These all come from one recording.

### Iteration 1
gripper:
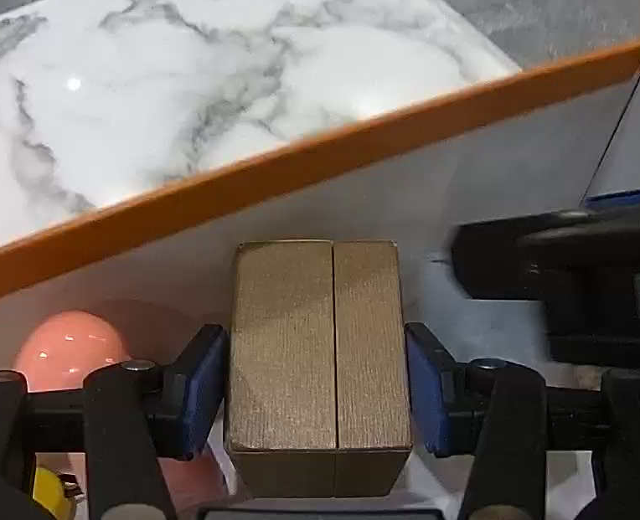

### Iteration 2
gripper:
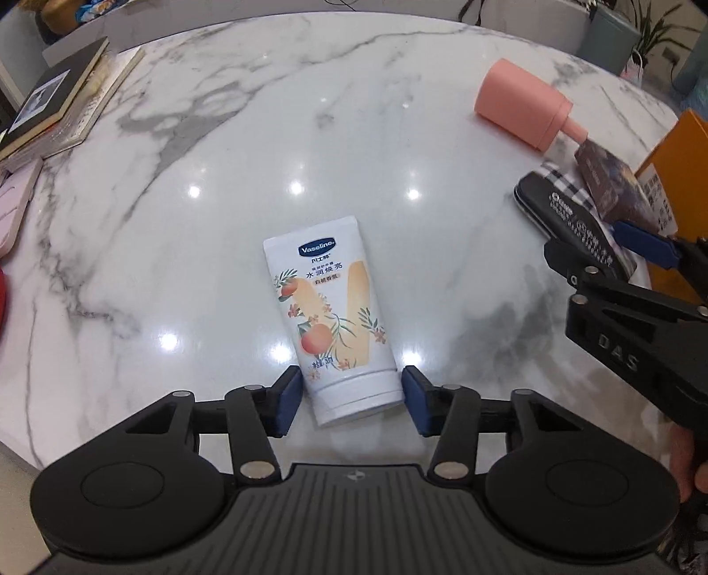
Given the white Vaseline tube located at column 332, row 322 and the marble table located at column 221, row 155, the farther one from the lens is the marble table.
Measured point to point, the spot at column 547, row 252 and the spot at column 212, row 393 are 20.1 centimeters apart.
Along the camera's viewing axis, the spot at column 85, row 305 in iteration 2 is 17.9 centimeters out.
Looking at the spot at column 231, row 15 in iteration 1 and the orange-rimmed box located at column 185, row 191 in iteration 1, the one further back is the spot at column 231, row 15 in iteration 1.
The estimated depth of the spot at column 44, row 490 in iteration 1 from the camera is 18.6 centimeters.
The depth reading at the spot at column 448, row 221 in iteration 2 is 20.2 centimeters.
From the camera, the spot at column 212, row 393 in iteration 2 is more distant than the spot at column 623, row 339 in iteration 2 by 7.3 centimeters.
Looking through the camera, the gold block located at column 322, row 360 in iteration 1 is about 13.9 centimeters away.
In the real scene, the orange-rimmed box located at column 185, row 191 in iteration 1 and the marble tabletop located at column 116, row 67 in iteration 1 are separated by 23.3 centimeters, point to point.
